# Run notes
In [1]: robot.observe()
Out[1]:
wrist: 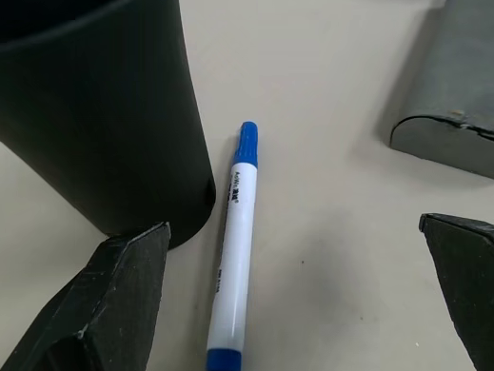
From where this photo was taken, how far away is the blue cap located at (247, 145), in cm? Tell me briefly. About 17.9 centimetres.
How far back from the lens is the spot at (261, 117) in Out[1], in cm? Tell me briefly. I'd say 21.0 centimetres.
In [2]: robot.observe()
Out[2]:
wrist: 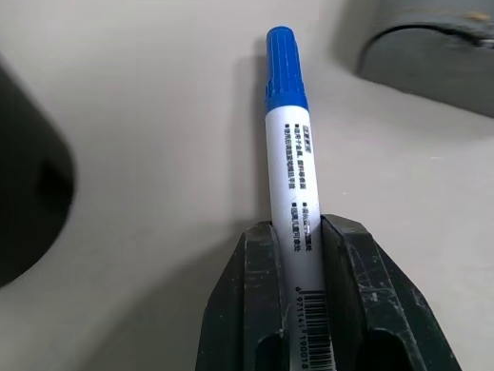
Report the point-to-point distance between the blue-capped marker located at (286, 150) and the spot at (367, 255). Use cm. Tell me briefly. I get 3.8 centimetres.
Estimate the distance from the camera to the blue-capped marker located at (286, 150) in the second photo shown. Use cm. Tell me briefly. I'd estimate 10.2 centimetres.
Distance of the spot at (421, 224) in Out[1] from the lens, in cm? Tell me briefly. 10.6 centimetres or so.
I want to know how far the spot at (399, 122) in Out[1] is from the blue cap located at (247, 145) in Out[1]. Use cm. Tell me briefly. 7.2 centimetres
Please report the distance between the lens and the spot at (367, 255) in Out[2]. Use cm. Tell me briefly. Looks like 7.4 centimetres.
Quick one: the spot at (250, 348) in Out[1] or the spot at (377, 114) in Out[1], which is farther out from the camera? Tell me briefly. That would be the spot at (377, 114) in Out[1].
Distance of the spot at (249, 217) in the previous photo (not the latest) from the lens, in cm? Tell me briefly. It's about 15.8 centimetres away.
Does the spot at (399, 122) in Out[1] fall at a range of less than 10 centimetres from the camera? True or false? false
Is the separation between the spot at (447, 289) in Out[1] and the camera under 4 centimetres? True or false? false
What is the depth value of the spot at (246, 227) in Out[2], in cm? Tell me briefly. Somewhere near 11.1 centimetres.
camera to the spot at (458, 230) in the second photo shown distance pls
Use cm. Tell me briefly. About 10.8 centimetres from the camera.
